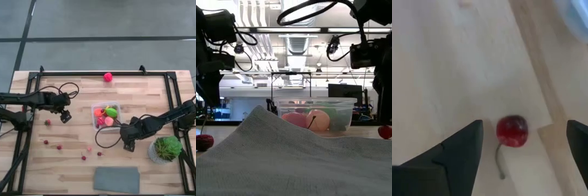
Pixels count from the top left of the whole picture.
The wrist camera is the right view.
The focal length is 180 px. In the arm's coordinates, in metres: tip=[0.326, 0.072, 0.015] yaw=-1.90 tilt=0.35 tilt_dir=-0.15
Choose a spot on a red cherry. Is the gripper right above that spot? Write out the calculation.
Red cherry: at (512, 130)
Going straight down, the gripper lands at: (529, 121)
Error right in the image ≈ -0.012 m
Error up in the image ≈ -0.005 m
Image right, in the arm's axes = (cos(yaw), sin(yaw)) = (cos(-1.90), sin(-1.90)) = (-0.323, -0.946)
Image up, in the arm's axes = (-sin(yaw), cos(yaw)) = (0.946, -0.323)
Move = error right × image right + error up × image up = -0.012 × (-0.323, -0.946) + (-0.005) × (0.946, -0.323) = (-0.001, 0.013) m
Goal = tip + move = (0.326, 0.072) + (-0.001, 0.013) = (0.325, 0.085) m
Distance to move = √((-0.001)² + 0.013²) = 0.013 m
Lined up (within 0.02 m)? 0.013 < 0.02, so yes
